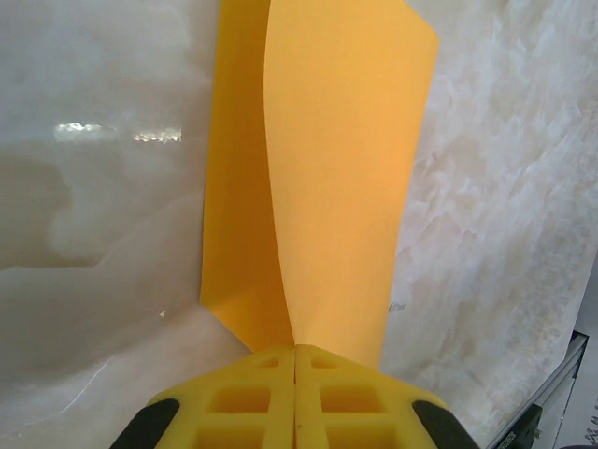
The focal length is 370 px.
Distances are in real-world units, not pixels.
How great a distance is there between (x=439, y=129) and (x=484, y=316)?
16.2cm

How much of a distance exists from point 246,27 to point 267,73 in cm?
1.2

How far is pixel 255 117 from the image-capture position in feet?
0.300

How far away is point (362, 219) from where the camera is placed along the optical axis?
129mm

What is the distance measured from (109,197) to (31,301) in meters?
0.028

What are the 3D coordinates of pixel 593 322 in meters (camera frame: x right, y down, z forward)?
(0.451, 0.142, 0.545)

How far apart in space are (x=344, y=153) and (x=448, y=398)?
223 mm

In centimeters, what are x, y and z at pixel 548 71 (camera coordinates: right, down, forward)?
(15.8, -9.6, 22.5)

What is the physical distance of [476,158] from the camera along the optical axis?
193 millimetres

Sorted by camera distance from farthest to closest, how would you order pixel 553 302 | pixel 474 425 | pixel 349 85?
pixel 553 302, pixel 474 425, pixel 349 85

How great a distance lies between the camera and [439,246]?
0.630ft

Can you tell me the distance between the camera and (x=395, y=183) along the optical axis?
5.48 inches

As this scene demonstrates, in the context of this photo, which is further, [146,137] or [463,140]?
[463,140]

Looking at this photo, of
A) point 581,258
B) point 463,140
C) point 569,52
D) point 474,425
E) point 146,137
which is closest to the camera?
point 146,137

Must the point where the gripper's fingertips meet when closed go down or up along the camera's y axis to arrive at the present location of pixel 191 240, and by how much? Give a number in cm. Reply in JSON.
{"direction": "up", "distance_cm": 3.1}

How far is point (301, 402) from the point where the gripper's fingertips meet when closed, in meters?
0.031

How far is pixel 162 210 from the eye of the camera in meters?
0.094

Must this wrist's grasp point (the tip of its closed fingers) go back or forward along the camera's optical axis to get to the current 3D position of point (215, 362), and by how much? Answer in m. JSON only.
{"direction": "forward", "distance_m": 0.024}

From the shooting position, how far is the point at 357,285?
13.6 cm

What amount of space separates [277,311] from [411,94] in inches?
3.68

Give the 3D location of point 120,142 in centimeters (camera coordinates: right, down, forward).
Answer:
(-3.9, -1.9, 8.3)

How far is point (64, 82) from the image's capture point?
74 millimetres

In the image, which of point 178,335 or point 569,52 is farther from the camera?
point 569,52

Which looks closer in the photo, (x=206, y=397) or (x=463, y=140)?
(x=206, y=397)

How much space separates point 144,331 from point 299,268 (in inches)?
1.82

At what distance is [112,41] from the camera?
77mm

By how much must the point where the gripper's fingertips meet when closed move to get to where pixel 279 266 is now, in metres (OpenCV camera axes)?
(-0.004, -0.024, 0.002)
